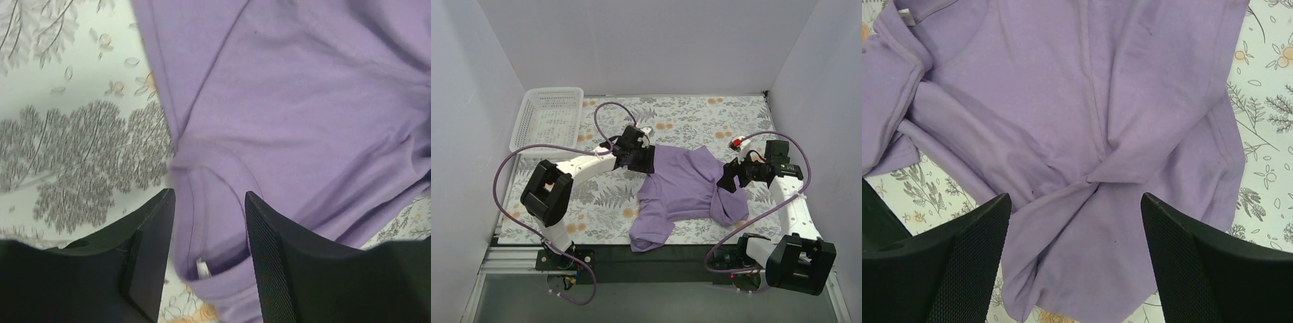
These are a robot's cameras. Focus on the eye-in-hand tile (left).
Operator: Along the approach vector, what's the offset from the TCP to the collar at <203, 162>? Reply in plain English.
Robot: About 4.6 cm along the axis.
Operator: distance left right from fingers to the collar at <203, 162>? Reply in plain English.
Robot: Probably 0.4 cm to the left.
